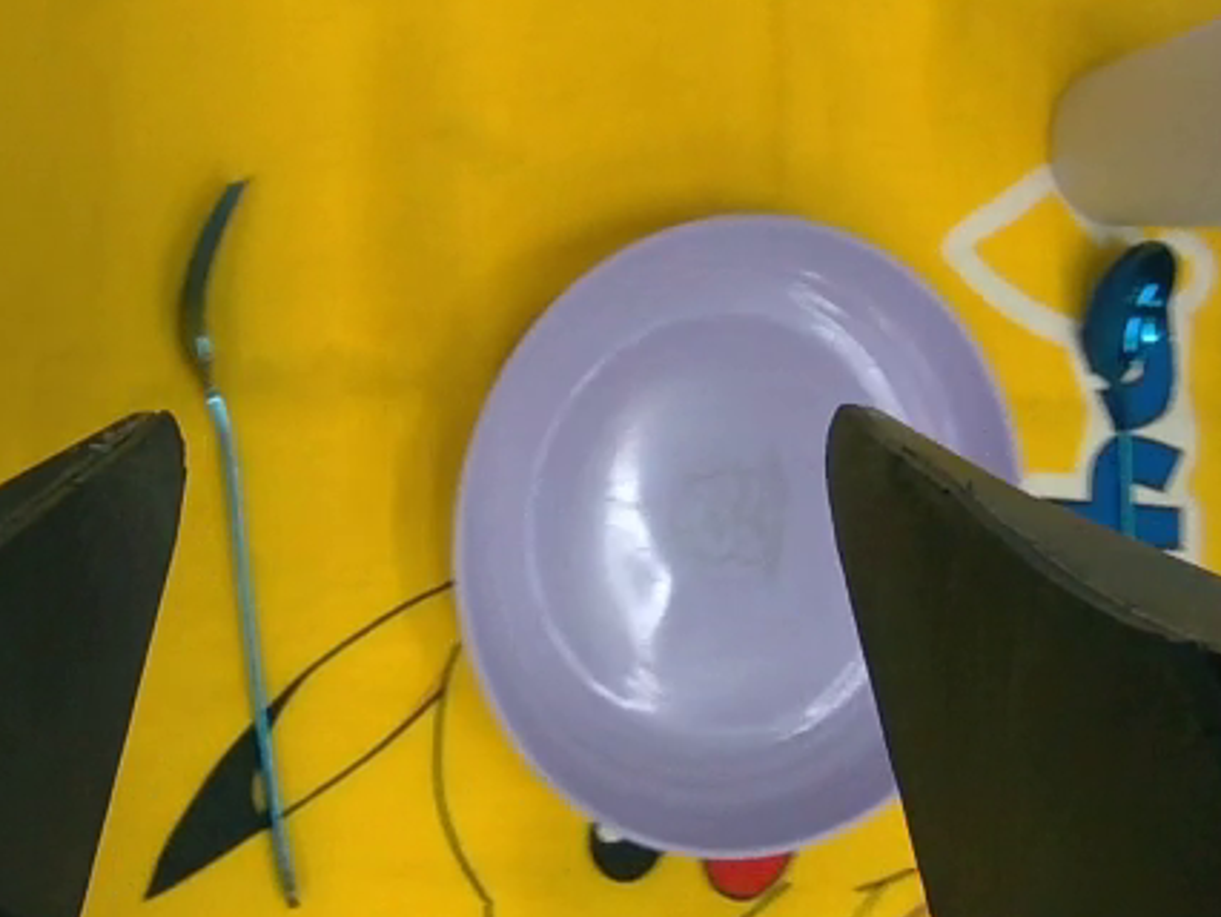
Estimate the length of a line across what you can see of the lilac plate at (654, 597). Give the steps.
Actual size ~ 19.7 cm
Edges: (600, 820), (833, 231)
Size in the image = sqrt((833 - 600)**2 + (820 - 231)**2) = 633 px
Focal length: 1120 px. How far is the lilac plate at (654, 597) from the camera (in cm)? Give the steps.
Distance = focal length * actual size / size in the image = 1120 * 19.7 / 633 = 34.9 cm
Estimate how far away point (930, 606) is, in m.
0.114
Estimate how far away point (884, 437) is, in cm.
13.1
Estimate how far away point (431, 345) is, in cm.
34.6
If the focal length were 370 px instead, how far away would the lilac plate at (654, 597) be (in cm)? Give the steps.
Distance = focal length * actual size / size in the image = 370 * 19.7 / 633 = 11.5 cm
